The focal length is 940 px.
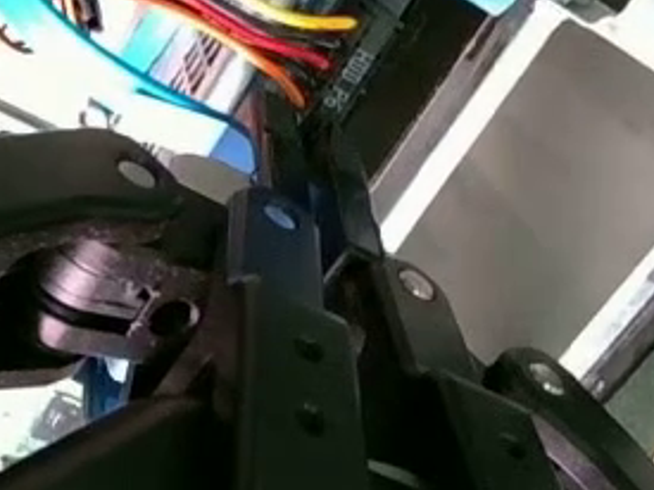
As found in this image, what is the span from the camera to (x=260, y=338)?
3.62 inches

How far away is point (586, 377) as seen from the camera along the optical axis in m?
0.18

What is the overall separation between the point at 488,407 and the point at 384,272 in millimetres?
31

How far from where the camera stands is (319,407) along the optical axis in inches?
3.43

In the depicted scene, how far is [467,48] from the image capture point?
0.528 feet

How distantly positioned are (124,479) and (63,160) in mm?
41

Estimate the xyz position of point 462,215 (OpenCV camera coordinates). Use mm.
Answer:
(38, -9, 275)

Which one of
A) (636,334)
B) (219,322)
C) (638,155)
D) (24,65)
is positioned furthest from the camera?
(24,65)

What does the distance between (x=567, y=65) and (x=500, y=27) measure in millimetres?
100

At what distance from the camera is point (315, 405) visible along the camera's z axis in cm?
8.7

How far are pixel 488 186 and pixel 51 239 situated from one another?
0.615ft

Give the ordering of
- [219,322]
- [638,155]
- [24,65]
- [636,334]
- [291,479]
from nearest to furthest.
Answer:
[291,479] < [219,322] < [636,334] < [638,155] < [24,65]

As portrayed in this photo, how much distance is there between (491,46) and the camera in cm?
16.2

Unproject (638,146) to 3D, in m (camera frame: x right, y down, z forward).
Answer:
(0.068, -0.022, 0.215)

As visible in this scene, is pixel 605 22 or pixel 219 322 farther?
pixel 605 22

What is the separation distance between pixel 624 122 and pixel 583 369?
6.9 centimetres

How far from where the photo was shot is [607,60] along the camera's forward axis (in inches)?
9.37

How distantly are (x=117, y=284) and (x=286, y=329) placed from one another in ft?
0.08

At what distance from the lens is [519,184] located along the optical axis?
0.838 feet

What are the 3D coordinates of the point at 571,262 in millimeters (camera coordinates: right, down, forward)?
(55, 4, 221)

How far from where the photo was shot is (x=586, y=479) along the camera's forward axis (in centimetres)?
11.3

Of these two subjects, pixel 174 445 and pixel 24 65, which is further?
pixel 24 65
